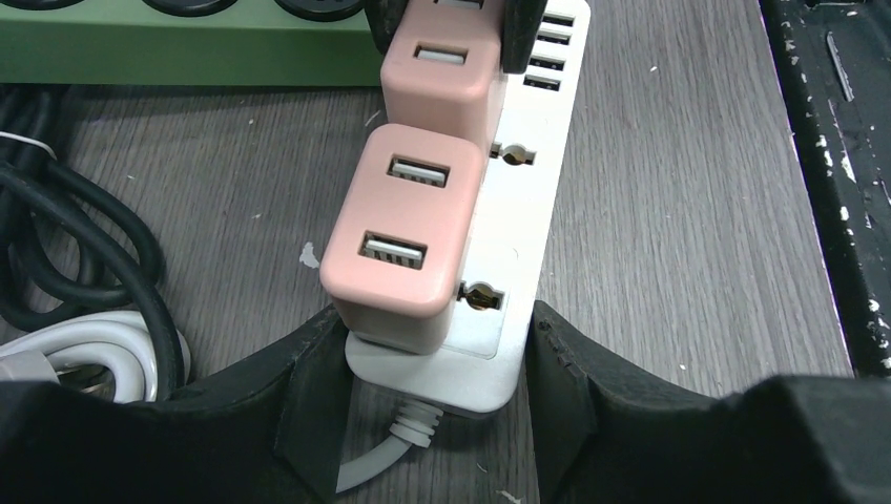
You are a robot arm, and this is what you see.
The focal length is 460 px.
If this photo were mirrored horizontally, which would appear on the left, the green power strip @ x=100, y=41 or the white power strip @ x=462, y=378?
the white power strip
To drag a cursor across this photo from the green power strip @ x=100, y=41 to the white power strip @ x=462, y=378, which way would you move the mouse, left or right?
right
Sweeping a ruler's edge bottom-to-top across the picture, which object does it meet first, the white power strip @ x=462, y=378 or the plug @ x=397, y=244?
the white power strip
